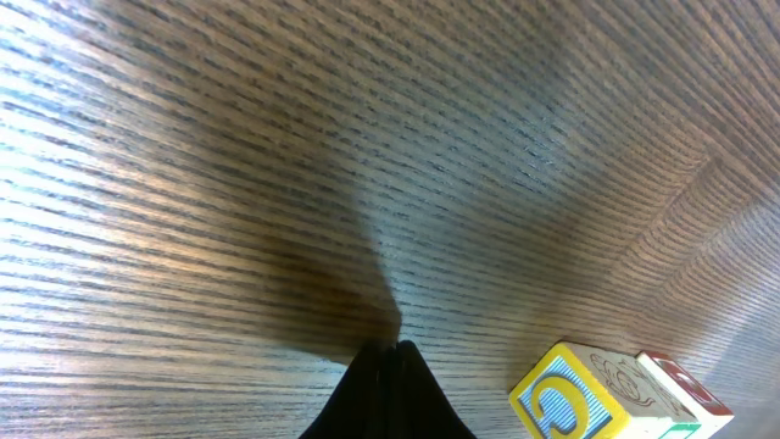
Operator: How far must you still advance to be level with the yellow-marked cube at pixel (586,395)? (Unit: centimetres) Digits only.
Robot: 1.0
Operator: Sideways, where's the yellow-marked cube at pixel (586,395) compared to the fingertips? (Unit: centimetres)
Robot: right by 5.8
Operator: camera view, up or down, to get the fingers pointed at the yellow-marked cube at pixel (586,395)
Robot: down
